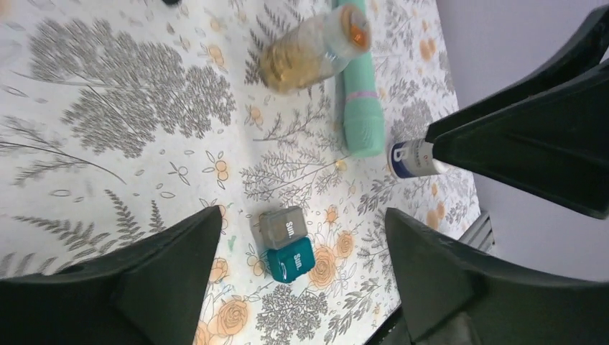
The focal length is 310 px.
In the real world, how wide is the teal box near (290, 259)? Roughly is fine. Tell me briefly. The physical width of the teal box near (290, 259) comes out to 28mm.
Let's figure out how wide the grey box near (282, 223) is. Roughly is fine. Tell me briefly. The real width of the grey box near (282, 223) is roughly 38mm.
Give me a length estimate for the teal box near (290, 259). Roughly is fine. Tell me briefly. The true length of the teal box near (290, 259), not its pixel size, is 41mm.
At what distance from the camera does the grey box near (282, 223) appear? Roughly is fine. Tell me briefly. Looking through the camera, the grey box near (282, 223) is about 259mm away.
